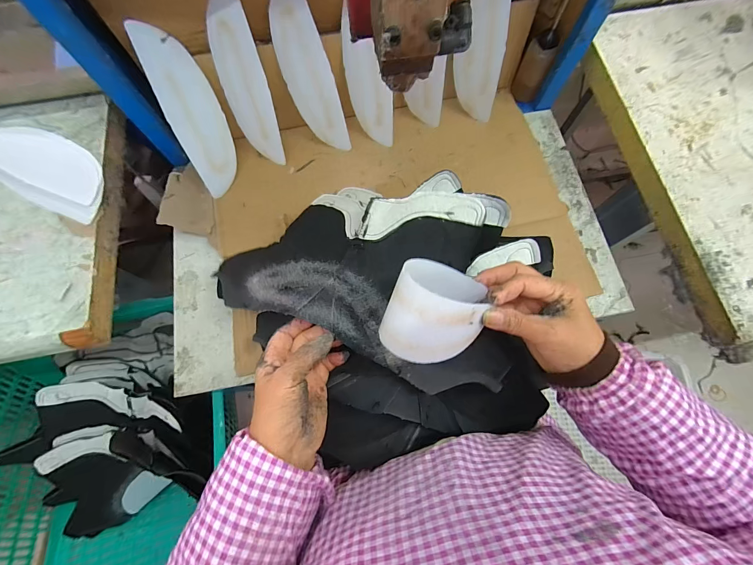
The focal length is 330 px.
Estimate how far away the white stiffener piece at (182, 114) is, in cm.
47.0
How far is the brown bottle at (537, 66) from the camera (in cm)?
53.3
